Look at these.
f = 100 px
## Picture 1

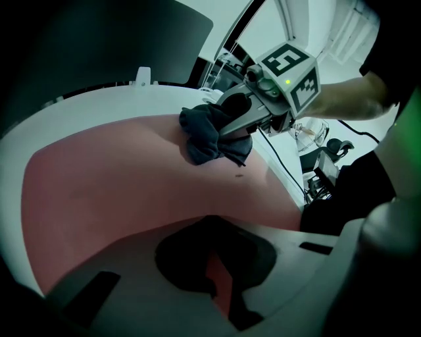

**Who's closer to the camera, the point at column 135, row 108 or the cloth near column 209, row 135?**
the cloth near column 209, row 135

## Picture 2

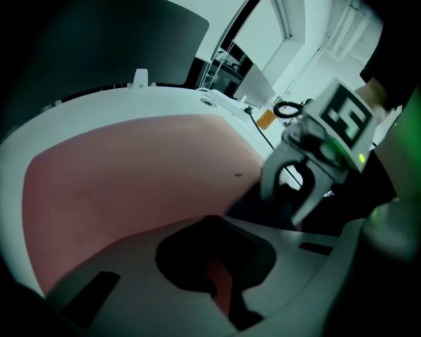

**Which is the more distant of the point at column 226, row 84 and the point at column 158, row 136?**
The point at column 226, row 84, by depth.

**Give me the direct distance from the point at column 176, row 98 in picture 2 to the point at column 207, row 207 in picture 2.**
Estimated: 28.7cm.

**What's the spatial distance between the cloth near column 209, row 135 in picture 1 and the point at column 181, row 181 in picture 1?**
roughly 6.7cm

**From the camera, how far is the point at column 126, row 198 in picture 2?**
About 7.6cm from the camera.

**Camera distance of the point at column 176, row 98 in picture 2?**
The depth is 23.6cm.

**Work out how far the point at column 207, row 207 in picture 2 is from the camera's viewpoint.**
It's about 10.7cm away.

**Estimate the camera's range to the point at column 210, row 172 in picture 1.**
Depth: 13.5cm.

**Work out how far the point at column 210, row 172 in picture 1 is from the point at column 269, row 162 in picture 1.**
They're about 19.7cm apart.

